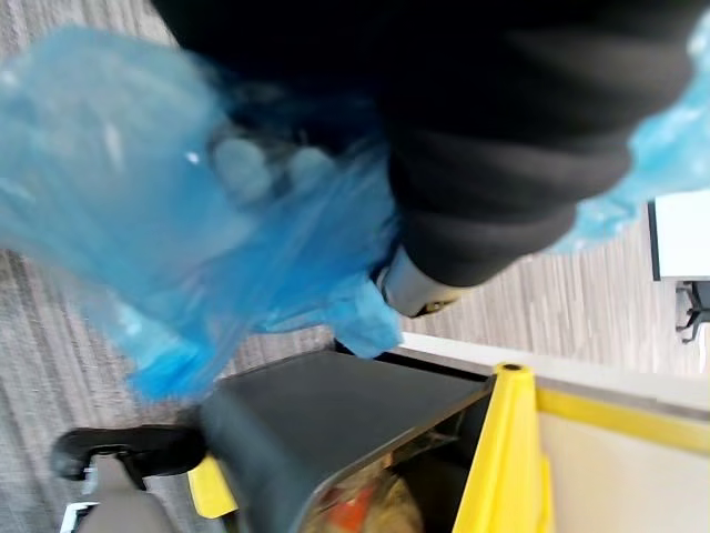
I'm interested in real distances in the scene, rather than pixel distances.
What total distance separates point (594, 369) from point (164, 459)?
0.595 metres

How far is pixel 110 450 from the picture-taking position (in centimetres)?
48.2

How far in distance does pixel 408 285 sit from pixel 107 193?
73 mm

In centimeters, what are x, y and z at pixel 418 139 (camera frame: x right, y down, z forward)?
(0.8, -2.2, 5.5)

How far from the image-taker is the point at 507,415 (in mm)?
333

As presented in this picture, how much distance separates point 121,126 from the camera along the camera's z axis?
0.224ft

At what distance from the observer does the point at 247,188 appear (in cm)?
7.6

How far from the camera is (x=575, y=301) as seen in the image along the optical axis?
1381mm

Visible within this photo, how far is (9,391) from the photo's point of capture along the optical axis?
0.438 meters

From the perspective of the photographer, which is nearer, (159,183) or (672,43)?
(672,43)

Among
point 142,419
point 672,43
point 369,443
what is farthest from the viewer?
point 142,419

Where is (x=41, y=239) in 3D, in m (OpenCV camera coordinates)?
(-0.074, -0.008, 0.076)

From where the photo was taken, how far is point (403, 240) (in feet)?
0.268

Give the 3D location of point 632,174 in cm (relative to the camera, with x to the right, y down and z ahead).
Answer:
(6.3, -2.4, 8.1)

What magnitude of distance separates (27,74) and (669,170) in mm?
137

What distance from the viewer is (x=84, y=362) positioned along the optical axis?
0.494 metres

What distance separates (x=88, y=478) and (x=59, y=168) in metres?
0.599

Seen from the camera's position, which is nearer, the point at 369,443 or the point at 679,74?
the point at 679,74

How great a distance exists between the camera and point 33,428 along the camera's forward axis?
45.1cm

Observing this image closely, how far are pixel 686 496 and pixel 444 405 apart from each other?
0.236 m

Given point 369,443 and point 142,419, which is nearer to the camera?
point 369,443

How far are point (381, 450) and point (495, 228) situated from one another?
282 mm

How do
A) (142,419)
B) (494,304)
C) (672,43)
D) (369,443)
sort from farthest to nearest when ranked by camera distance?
1. (494,304)
2. (142,419)
3. (369,443)
4. (672,43)
